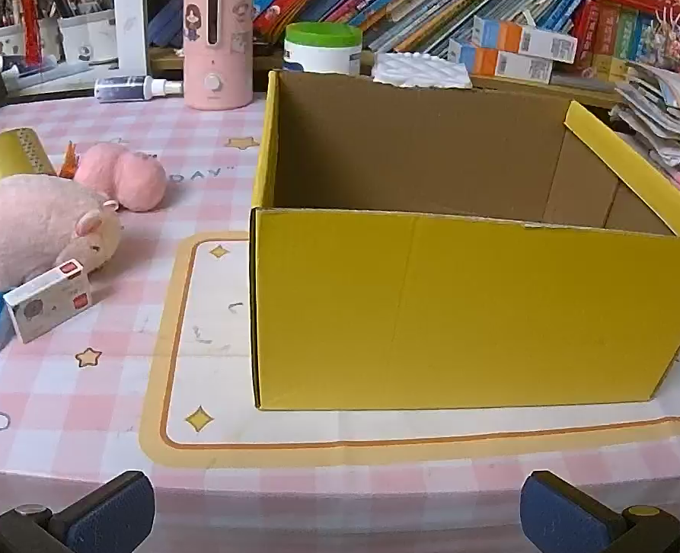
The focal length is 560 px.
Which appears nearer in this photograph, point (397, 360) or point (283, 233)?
point (283, 233)

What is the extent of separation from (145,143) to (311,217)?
1.347ft

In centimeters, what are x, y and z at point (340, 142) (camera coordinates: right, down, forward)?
(0.1, -10.2, 42.4)

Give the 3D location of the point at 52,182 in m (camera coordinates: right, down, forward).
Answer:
(-0.188, -0.066, 0.338)

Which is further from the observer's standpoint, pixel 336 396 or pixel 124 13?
pixel 124 13

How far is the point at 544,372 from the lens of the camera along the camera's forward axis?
0.286m

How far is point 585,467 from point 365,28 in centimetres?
68.1

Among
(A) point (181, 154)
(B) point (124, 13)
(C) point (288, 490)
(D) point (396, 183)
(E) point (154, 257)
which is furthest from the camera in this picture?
(B) point (124, 13)

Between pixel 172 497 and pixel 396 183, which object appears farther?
pixel 396 183

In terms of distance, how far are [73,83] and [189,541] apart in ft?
2.435

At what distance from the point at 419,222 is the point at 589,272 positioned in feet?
0.287

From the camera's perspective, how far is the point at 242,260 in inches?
15.66

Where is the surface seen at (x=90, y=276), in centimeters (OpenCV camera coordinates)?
(-17.3, -0.3, 37.1)

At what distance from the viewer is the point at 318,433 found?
10.96 inches

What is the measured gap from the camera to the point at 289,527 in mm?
258

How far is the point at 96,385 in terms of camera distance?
0.291 meters

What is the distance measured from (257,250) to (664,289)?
0.201 meters

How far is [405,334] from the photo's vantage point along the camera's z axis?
10.36 inches

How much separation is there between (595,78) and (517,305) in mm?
726

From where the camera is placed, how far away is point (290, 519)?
256 millimetres

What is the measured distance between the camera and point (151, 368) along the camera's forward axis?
306 millimetres

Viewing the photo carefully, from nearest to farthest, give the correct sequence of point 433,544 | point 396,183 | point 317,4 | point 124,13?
point 433,544 < point 396,183 < point 124,13 < point 317,4

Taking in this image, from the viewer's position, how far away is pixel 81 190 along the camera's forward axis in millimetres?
345
